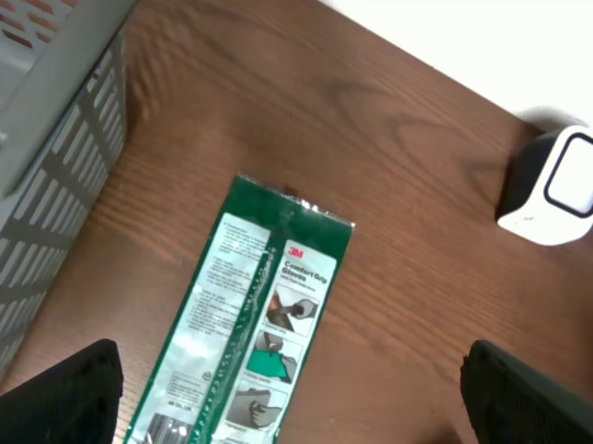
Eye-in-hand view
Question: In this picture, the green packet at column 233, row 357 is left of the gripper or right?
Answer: left

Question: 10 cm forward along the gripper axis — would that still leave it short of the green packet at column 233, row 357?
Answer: yes

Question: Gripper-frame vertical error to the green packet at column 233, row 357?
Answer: down by 22.3 cm

